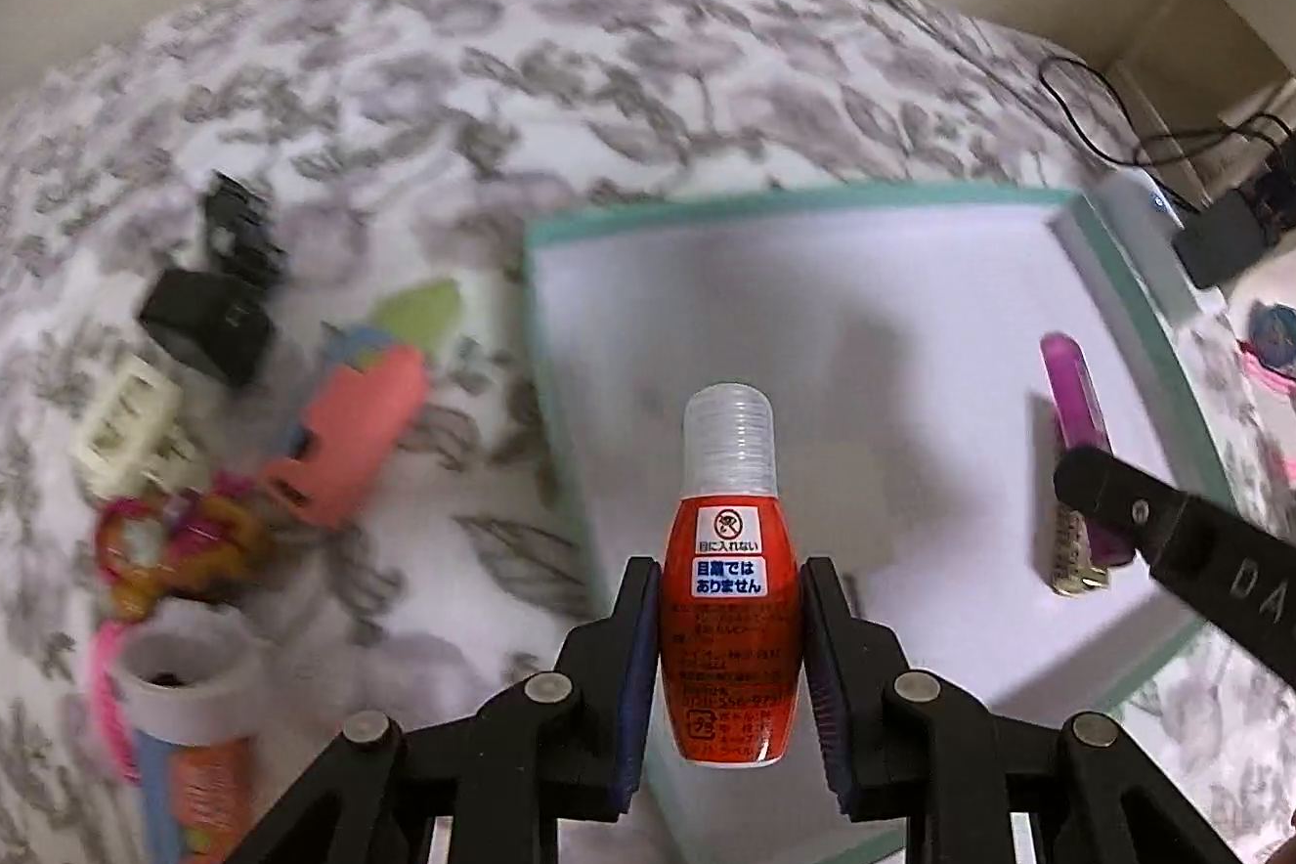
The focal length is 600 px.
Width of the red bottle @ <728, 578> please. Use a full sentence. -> Width-wise, the red bottle @ <728, 578> comes in at 2.4 cm.
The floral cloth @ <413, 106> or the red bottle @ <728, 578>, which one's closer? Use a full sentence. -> Weighing the red bottle @ <728, 578> against the floral cloth @ <413, 106> for camera distance, the nearer is the red bottle.
